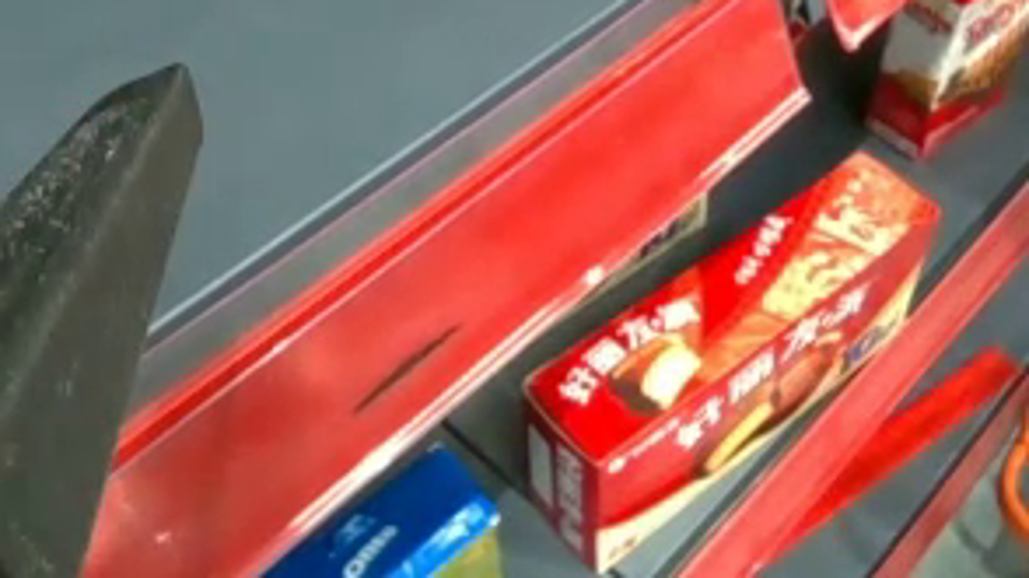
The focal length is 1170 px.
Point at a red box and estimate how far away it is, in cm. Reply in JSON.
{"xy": [680, 387], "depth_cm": 55.2}
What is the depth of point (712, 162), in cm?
27.1
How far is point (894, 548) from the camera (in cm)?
92.7
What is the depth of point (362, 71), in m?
0.23
